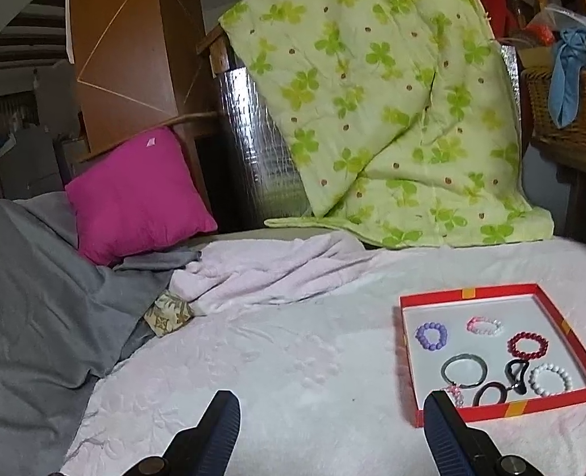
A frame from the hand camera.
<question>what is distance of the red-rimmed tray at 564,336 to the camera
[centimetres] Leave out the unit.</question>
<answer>40.1</answer>
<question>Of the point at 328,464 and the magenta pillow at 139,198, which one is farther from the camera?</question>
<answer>magenta pillow at 139,198</answer>
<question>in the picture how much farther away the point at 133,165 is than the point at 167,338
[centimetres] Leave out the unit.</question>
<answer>21.5</answer>
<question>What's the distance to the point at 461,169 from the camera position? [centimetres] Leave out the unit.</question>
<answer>95.5</answer>
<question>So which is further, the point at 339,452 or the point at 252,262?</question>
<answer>point at 252,262</answer>
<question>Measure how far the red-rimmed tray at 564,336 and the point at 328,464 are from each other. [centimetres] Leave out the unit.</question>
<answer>40.5</answer>
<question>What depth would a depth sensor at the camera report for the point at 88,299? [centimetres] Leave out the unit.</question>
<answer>71.0</answer>
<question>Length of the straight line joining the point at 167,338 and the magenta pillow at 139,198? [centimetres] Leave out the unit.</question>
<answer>39.7</answer>
